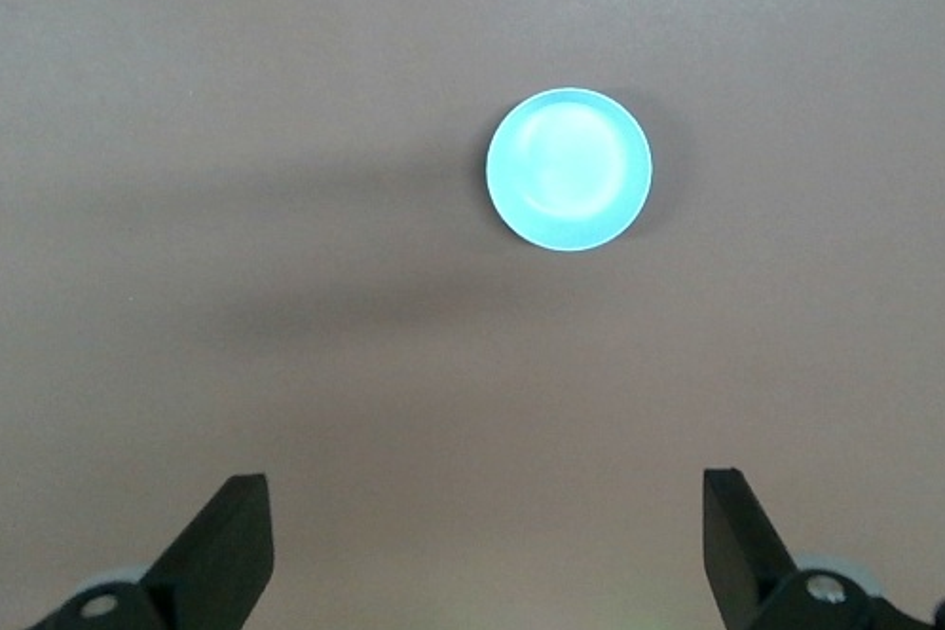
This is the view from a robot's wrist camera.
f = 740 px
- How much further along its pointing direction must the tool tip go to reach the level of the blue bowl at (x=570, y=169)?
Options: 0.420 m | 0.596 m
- 0.420 m
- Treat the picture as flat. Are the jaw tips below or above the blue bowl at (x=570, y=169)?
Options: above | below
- below
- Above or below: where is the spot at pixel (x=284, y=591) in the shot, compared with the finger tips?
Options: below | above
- below
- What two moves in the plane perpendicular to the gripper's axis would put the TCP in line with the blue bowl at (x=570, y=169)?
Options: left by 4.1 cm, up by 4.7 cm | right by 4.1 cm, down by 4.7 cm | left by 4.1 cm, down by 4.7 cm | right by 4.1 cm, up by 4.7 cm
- right by 4.1 cm, up by 4.7 cm
